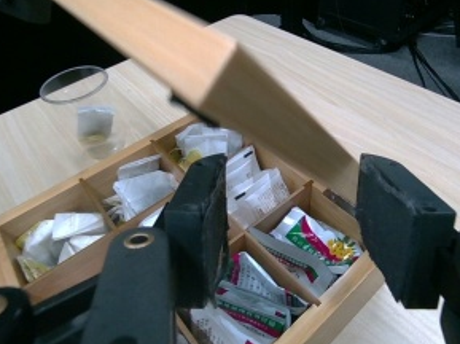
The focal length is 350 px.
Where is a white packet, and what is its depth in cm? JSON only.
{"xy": [74, 223], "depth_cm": 27.7}
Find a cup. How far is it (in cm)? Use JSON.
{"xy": [74, 89], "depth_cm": 38.3}
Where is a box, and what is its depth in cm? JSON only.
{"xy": [78, 193], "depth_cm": 29.7}
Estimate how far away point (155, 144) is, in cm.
32.3
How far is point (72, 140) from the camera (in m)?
0.450
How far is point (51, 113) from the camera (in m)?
0.495
